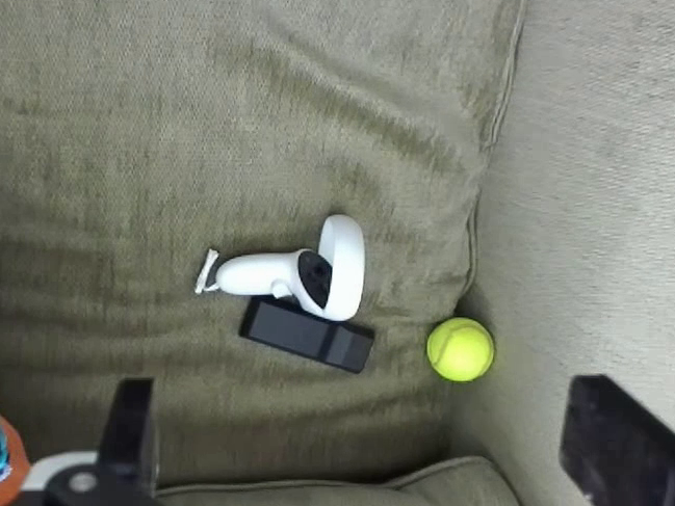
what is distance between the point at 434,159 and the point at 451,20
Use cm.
12.2 cm
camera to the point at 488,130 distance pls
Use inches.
30.0 in
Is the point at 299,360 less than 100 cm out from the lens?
yes
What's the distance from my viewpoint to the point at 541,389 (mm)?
716 mm
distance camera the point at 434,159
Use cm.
74.4 cm
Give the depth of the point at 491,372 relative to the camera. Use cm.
78.3 cm
